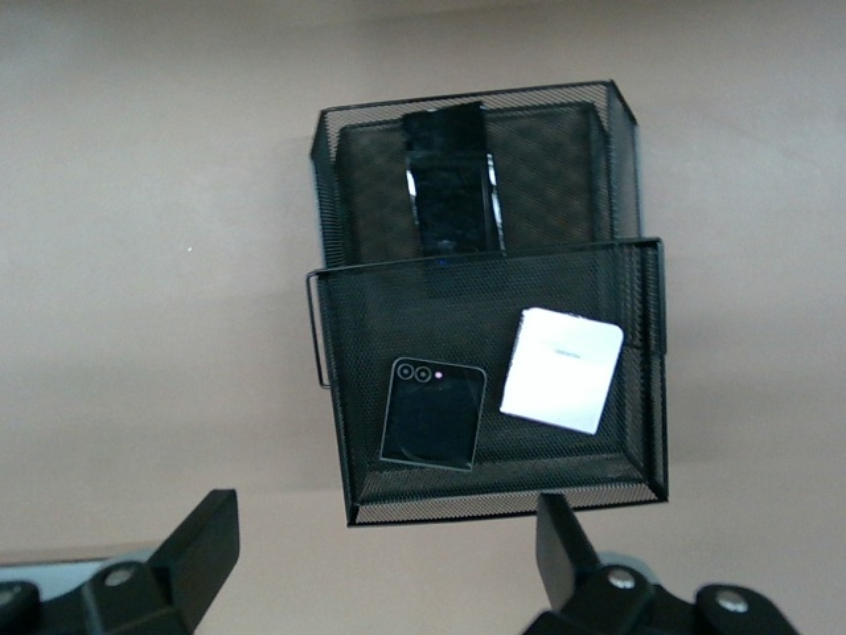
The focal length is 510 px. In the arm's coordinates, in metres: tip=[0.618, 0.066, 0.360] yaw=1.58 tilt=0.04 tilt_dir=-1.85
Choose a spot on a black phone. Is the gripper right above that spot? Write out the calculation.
Black phone: at (432, 413)
Going straight down, the gripper lands at: (421, 368)
Error right in the picture: about 0.008 m
Error up in the picture: about -0.034 m
Picture right, in the arm's axes = (cos(yaw), sin(yaw)) = (cos(1.58), sin(1.58)) = (-0.009, 1.000)
Picture up, in the arm's axes = (-sin(yaw), cos(yaw)) = (-1.000, -0.009)
Move = error right * picture right + error up * picture up = 0.008 * (-0.009, 1.000) + (-0.034) * (-1.000, -0.009) = (0.034, 0.008) m
Target = tip + move = (0.618, 0.066) + (0.034, 0.008) = (0.652, 0.074) m
Distance to move = sqrt(0.034^2 + 0.008^2) = 0.035 m
Lined up (within 0.02 m)? 0.035 >= 0.02, so no
